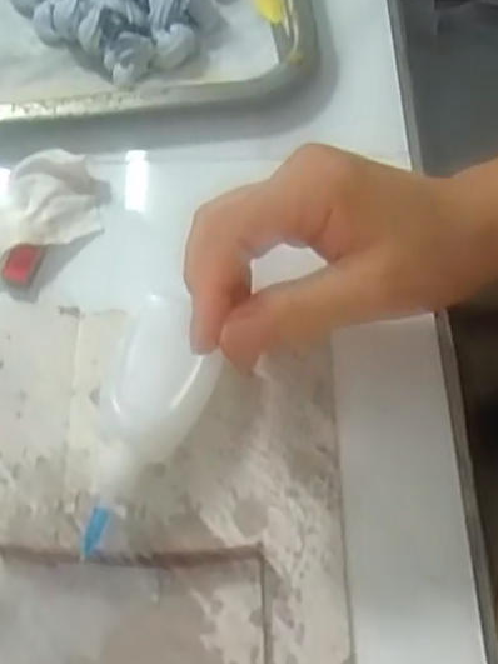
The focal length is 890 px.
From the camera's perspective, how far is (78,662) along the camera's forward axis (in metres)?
0.34

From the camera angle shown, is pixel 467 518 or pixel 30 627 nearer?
pixel 30 627

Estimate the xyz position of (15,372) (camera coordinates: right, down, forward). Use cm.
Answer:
(-10.2, 1.7, 38.9)

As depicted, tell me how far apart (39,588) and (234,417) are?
10.0cm

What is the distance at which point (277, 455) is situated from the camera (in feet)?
1.23

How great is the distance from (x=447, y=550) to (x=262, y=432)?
0.08 metres

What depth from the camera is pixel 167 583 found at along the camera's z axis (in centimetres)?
35.1

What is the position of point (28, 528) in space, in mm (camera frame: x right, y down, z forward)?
(-87, 76, 362)

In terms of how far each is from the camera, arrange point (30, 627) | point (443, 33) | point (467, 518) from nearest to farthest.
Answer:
point (30, 627) < point (467, 518) < point (443, 33)

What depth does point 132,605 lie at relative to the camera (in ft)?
1.14

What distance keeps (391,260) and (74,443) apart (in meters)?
0.15

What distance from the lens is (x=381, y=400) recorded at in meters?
0.39

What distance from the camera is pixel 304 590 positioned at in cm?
35.4

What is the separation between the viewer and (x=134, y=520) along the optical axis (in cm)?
36.5

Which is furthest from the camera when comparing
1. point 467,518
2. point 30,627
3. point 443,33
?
point 443,33

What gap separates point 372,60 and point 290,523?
0.24 m

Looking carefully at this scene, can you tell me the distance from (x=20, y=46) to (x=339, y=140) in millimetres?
182

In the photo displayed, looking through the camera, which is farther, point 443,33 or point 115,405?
point 443,33

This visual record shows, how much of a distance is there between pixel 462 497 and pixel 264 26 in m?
0.26

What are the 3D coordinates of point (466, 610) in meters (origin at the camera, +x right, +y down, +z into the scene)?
(0.080, 0.102, 0.364)

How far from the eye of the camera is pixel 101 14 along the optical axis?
446 mm

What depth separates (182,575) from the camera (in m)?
0.35
